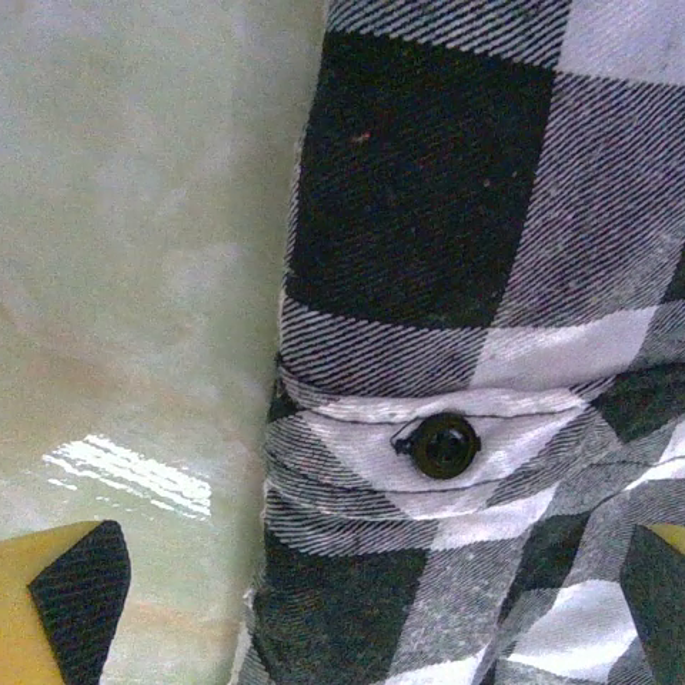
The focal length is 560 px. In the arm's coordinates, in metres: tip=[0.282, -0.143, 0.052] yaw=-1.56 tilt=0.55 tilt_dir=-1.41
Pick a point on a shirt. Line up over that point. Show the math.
Shirt: at (557, 217)
Going straight down, the gripper lands at: (354, 493)
Error right in the picture: about 0.034 m
Error up in the picture: about 0.048 m
Picture right, in the arm's axes = (cos(yaw), sin(yaw)) = (cos(-1.56), sin(-1.56)) = (0.011, -1.000)
Picture up, in the arm's axes = (-sin(yaw), cos(yaw)) = (1.000, 0.011)
Move = error right * picture right + error up * picture up = 0.034 * (0.011, -1.000) + 0.048 * (1.000, 0.011) = (0.048, -0.033) m
Target = tip + move = (0.282, -0.143) + (0.048, -0.033) = (0.330, -0.176) m
Length of the move = sqrt(0.048^2 + (-0.033)^2) = 0.058 m
Lined up before the move (within 0.02 m)? 0.058 >= 0.02, so no
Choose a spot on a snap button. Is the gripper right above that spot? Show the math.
Snap button: at (443, 448)
Going straight down, the gripper lands at: (354, 493)
Error right in the picture: about 0.015 m
Error up in the picture: about 0.008 m
Picture right, in the arm's axes = (cos(yaw), sin(yaw)) = (cos(-1.56), sin(-1.56)) = (0.011, -1.000)
Picture up, in the arm's axes = (-sin(yaw), cos(yaw)) = (1.000, 0.011)
Move = error right * picture right + error up * picture up = 0.015 * (0.011, -1.000) + 0.008 * (1.000, 0.011) = (0.008, -0.015) m
Target = tip + move = (0.282, -0.143) + (0.008, -0.015) = (0.290, -0.158) m
Length of the move = sqrt(0.008^2 + (-0.015)^2) = 0.017 m
Lined up (within 0.02 m)? 0.017 < 0.02, so yes
